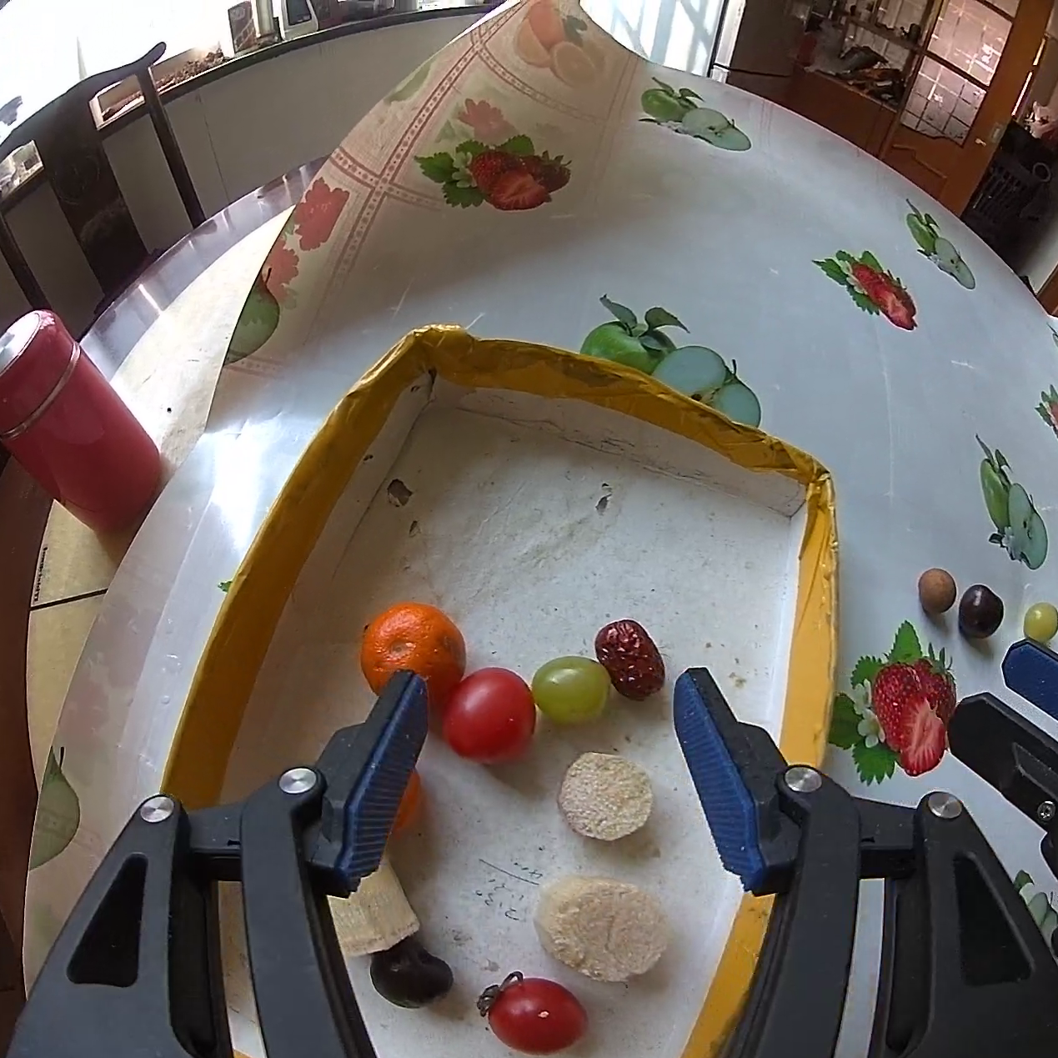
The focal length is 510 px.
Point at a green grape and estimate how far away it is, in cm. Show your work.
Position in the image: (573, 686)
Opposite edges: (532, 689), (609, 689)
Size in pixels = 609 - 532 = 77 px
True size ≈ 2.6 cm
Depth = focal length * true size / size in pixels = 510 * 2.6 / 77 = 17.2 cm
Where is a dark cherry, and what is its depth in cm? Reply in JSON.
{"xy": [980, 607], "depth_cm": 19.4}
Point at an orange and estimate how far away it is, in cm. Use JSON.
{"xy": [415, 638], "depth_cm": 15.7}
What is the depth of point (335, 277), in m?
0.237
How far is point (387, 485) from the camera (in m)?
0.209
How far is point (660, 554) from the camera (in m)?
0.210
